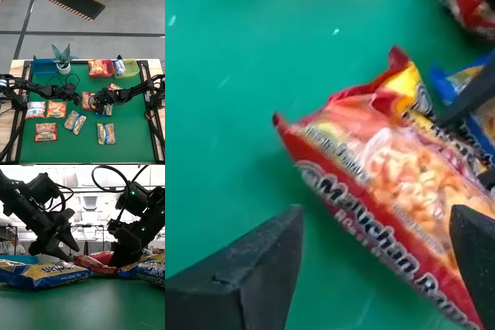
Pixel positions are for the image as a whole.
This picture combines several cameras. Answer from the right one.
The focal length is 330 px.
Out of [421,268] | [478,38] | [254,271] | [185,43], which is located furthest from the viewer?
[478,38]

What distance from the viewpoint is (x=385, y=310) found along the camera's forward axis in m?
0.155

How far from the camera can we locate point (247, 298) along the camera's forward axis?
63 mm

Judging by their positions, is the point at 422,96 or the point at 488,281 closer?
the point at 488,281

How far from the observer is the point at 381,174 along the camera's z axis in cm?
13.8

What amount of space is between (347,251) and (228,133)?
79mm

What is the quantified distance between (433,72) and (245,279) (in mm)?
204

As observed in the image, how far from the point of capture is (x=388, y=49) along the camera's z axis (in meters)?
0.217

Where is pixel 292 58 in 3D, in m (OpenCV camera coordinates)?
(-0.021, -0.060, 0.183)

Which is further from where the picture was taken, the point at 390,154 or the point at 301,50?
the point at 301,50

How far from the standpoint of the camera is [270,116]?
16.5 cm

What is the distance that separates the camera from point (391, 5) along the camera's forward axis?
23.4 cm

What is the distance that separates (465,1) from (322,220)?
0.184m

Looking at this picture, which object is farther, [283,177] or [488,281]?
[283,177]

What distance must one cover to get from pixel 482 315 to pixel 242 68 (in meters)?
0.149

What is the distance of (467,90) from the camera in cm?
19.4

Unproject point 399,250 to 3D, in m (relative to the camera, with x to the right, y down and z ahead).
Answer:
(0.030, 0.036, 0.137)

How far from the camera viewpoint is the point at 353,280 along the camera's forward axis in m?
0.154

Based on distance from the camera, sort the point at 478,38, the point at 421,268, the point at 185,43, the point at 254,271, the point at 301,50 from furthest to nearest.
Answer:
the point at 478,38
the point at 301,50
the point at 185,43
the point at 421,268
the point at 254,271

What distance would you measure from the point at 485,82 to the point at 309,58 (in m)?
0.104

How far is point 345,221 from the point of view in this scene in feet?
0.467

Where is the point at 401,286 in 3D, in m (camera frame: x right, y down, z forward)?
(0.036, 0.061, 0.163)

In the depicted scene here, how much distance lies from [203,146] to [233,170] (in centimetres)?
1.7
